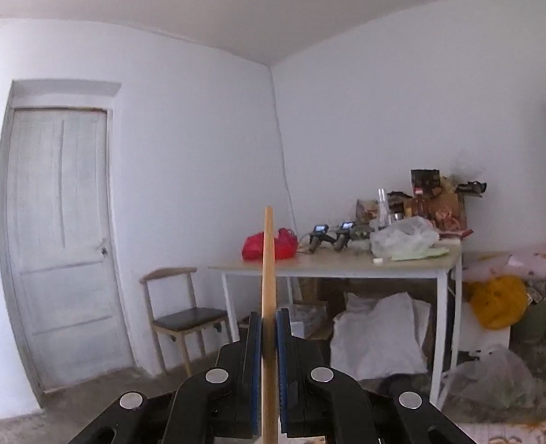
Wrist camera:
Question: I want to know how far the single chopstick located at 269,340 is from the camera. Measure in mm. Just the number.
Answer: 112

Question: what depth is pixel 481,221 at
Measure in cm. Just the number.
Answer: 151.4

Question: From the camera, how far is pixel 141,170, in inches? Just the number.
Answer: 73.8

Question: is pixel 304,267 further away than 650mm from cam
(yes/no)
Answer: Yes.

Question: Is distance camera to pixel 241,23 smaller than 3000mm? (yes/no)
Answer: Yes.

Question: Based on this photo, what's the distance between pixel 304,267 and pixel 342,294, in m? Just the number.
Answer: 1.115

